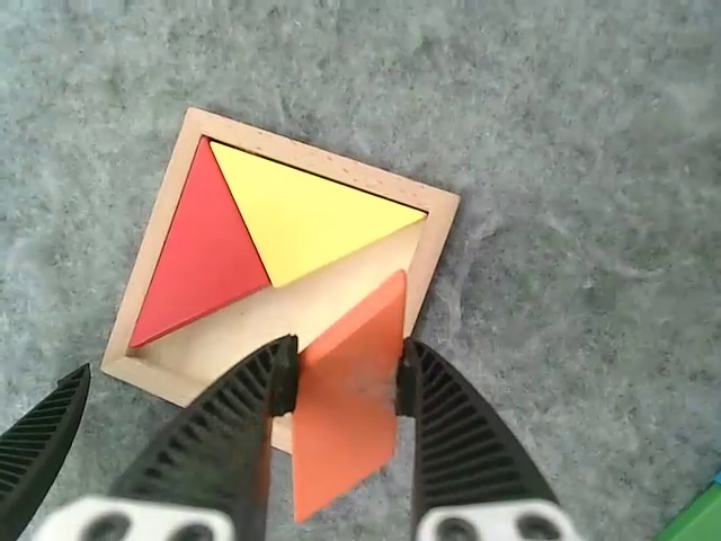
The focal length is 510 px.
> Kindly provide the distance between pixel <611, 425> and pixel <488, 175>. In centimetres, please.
That's roughly 10.9 cm.
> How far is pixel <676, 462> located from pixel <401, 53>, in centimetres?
Best guess: 19.4 cm.
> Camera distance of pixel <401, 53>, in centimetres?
The depth is 21.0 cm.
